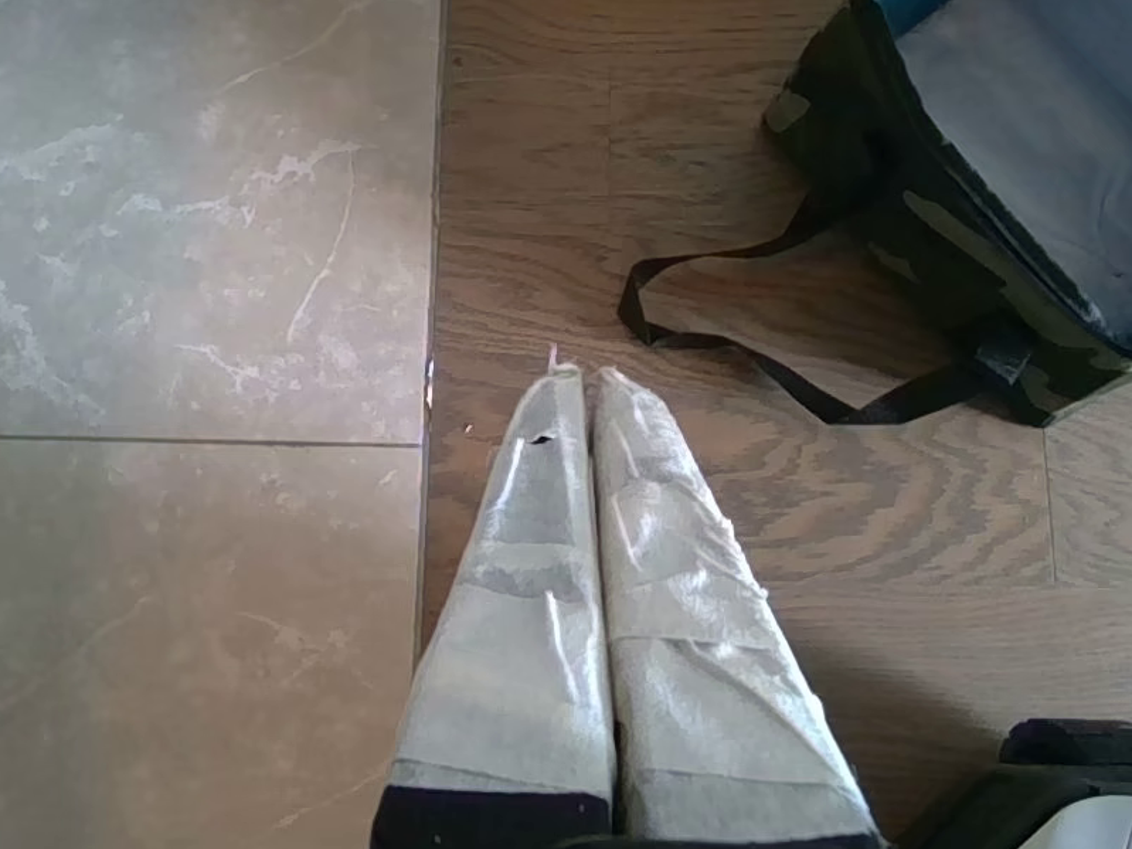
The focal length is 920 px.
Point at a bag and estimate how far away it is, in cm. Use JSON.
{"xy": [1060, 116], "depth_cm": 67.1}
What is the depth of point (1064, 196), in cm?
66.8
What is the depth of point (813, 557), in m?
0.64
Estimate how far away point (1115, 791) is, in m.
0.42
